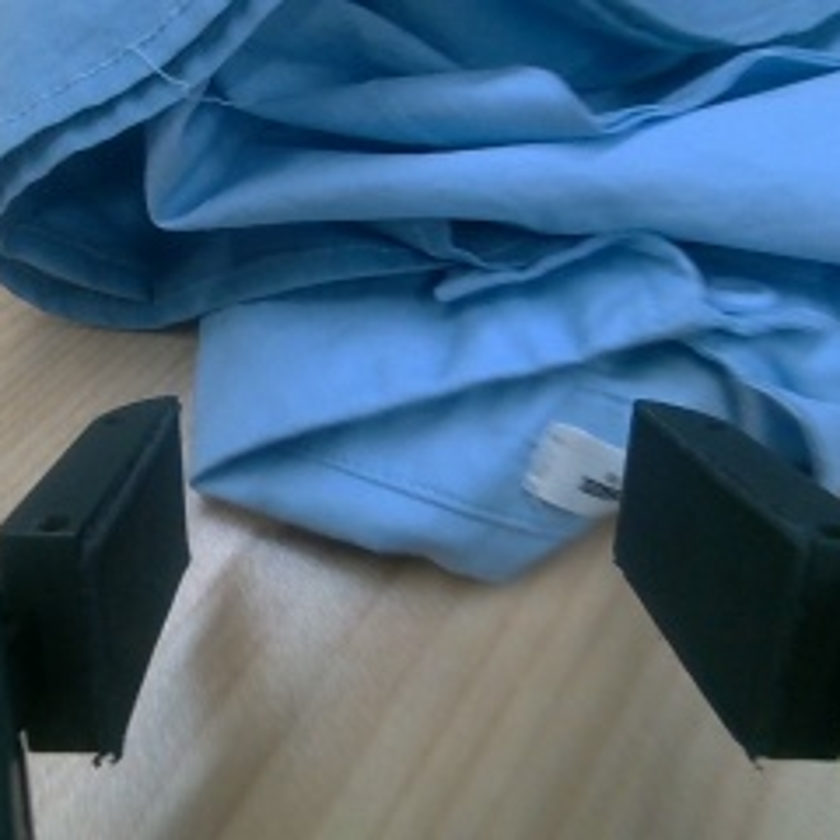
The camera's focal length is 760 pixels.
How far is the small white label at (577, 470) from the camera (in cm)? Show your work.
Actual size ≈ 1.2 cm
Endpoints: (562, 509), (592, 434)
Size in the image = √((592 - 562)² + (509 - 434)²) = 81 px
Distance from the camera = focal length · actual size / size in the image = 760 · 1.2 / 81 = 11.3 cm
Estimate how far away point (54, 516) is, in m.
0.071
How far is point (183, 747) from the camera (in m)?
0.118
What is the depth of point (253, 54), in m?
0.116
